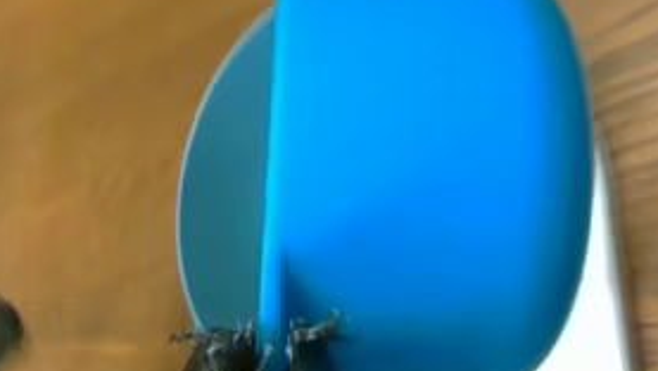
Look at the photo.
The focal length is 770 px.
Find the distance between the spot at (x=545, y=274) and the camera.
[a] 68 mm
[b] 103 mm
b

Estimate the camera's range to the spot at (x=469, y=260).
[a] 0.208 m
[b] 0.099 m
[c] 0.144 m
b

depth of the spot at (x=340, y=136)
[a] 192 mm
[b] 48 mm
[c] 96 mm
c

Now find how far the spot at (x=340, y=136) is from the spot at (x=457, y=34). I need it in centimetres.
2.3 cm

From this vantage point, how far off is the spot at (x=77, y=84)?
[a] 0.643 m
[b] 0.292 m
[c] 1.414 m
a

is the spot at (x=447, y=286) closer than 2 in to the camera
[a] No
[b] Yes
a

